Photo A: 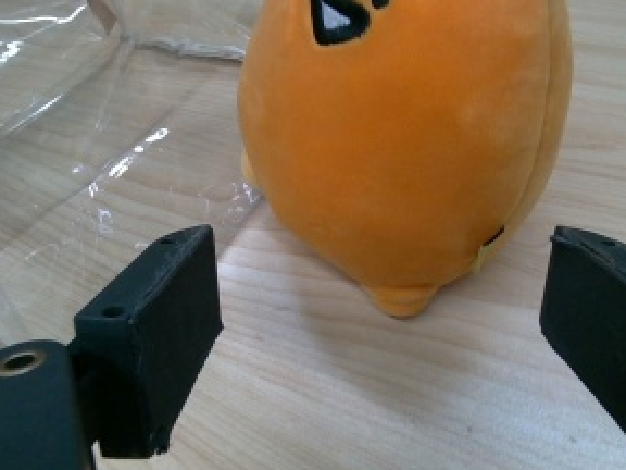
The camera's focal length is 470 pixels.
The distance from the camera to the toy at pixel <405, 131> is 128 mm.
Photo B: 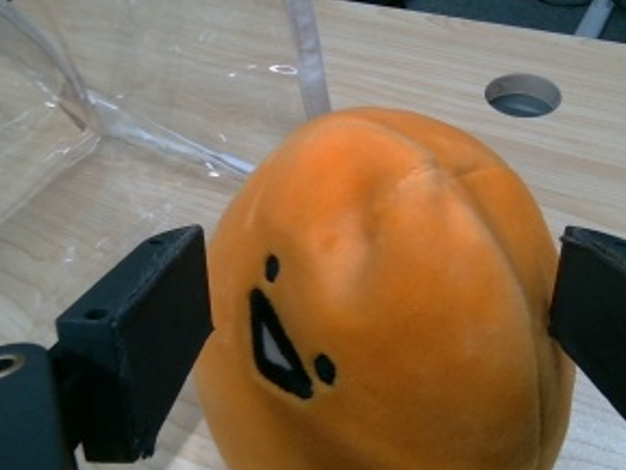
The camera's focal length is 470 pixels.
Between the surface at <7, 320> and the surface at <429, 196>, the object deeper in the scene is the surface at <7, 320>.
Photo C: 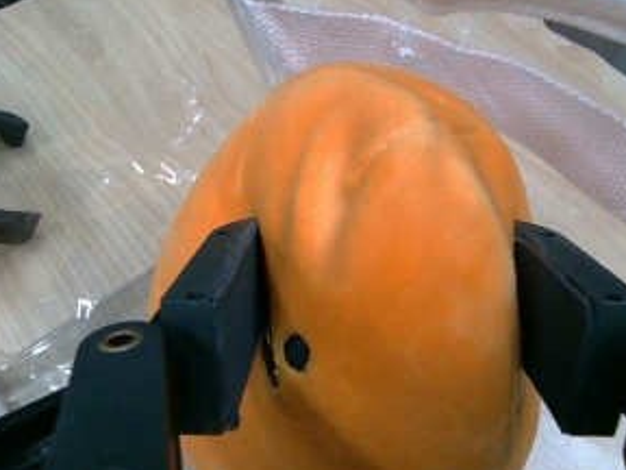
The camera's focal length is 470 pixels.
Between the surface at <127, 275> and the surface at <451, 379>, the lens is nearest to the surface at <451, 379>.
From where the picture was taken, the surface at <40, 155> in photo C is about 338 mm away.
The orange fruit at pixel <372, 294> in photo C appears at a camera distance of 83 mm.
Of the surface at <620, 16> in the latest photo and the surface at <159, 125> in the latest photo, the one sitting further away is the surface at <159, 125> in the latest photo.
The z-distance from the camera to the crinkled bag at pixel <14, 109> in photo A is 341 mm.
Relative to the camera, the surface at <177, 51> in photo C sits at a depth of 376 mm.
